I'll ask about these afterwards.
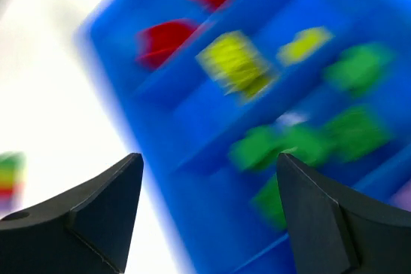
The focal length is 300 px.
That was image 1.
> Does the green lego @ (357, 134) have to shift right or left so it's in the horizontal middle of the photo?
left
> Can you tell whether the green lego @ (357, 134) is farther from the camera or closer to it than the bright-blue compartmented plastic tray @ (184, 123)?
closer
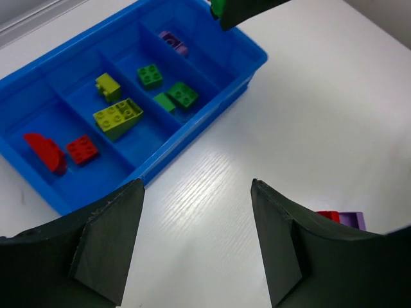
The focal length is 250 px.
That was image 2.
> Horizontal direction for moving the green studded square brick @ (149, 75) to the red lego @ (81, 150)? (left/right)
left
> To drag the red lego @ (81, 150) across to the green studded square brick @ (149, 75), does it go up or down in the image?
up
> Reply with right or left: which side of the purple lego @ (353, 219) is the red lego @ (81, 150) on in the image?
left
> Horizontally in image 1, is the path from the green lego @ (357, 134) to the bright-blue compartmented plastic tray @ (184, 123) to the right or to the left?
left
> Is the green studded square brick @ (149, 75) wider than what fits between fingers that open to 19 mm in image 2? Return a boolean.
true
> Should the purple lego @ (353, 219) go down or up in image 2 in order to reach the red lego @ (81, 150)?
up
